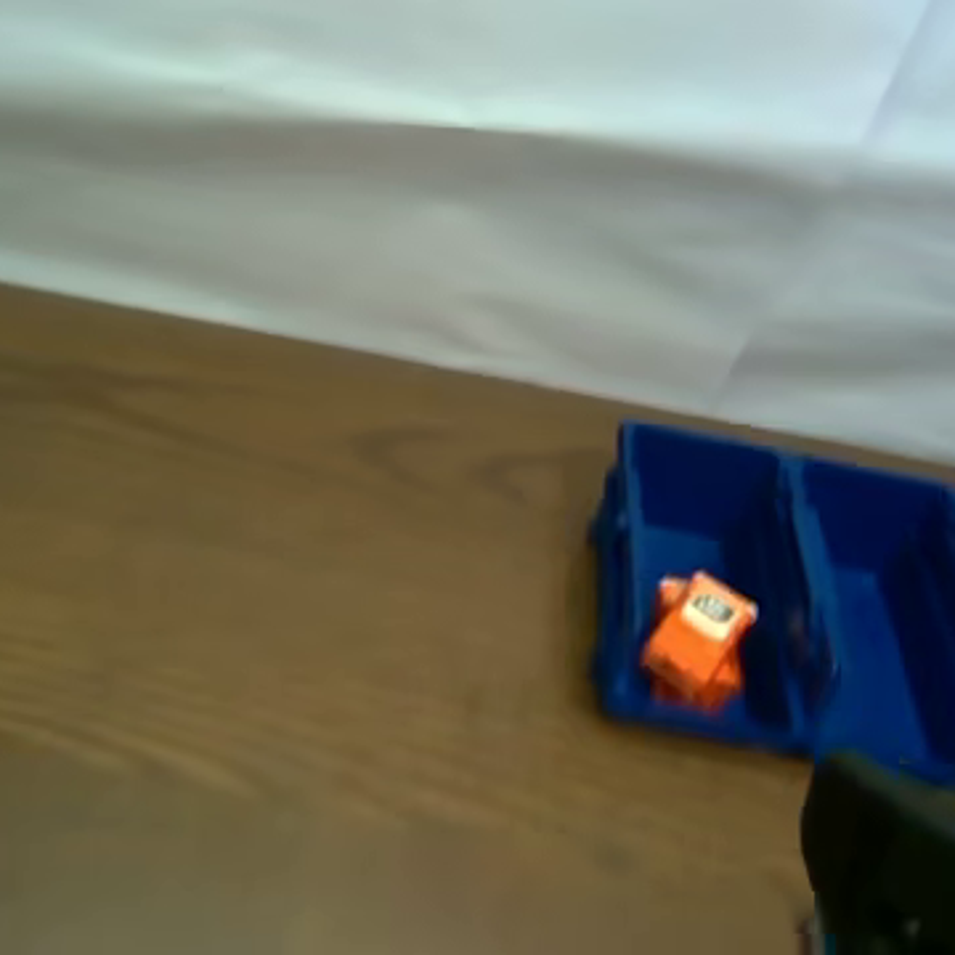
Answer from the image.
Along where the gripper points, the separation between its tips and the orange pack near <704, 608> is 31.7 centimeters.
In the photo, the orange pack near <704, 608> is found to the right of the gripper.
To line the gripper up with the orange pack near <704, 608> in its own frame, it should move 15.6 centimeters right and 19.1 centimeters down.
